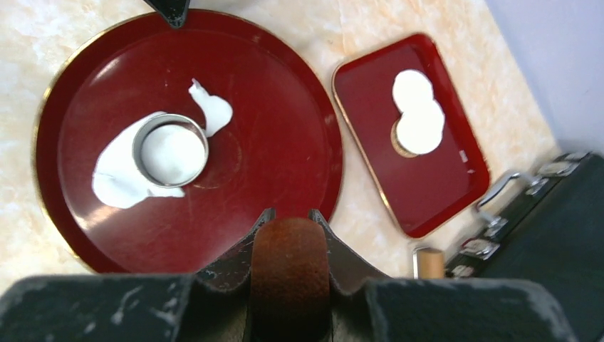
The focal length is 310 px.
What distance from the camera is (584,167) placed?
424 millimetres

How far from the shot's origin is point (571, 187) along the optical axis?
0.410 meters

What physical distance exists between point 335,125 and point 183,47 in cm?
19.0

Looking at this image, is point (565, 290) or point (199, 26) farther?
point (565, 290)

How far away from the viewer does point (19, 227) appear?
0.288 meters

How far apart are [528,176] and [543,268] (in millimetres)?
136

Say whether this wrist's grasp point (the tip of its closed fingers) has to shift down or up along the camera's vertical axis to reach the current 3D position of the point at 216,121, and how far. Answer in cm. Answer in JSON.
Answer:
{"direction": "up", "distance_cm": 7.7}

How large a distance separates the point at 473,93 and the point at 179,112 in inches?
15.89

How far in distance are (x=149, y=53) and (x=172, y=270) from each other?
0.750ft

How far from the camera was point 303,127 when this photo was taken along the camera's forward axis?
1.204ft

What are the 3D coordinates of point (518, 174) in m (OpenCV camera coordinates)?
(0.320, 0.002, 0.452)

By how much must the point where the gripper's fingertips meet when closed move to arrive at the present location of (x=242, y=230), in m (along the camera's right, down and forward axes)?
(-0.063, 0.043, 0.194)

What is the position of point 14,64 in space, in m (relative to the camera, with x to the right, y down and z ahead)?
(-0.276, -0.104, 0.292)

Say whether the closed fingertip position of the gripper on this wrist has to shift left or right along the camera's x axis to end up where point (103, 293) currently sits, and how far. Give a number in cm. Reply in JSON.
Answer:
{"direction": "left", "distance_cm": 1.7}

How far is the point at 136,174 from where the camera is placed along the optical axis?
12.28 inches

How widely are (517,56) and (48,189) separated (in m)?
0.631

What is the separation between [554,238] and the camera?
393mm

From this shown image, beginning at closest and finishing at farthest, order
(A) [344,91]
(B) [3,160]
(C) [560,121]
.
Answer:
(B) [3,160]
(A) [344,91]
(C) [560,121]

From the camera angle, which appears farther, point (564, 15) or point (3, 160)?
point (564, 15)

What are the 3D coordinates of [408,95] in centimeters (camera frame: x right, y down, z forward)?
(14.1, -10.4, 40.8)

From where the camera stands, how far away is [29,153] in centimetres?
29.2

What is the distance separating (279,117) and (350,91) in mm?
101

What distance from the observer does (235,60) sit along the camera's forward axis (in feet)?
1.139

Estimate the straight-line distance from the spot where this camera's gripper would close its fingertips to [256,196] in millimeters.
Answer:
205

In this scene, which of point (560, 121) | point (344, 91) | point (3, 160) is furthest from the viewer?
point (560, 121)

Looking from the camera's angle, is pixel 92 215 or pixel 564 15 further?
pixel 564 15

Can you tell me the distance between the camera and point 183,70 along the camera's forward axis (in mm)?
331
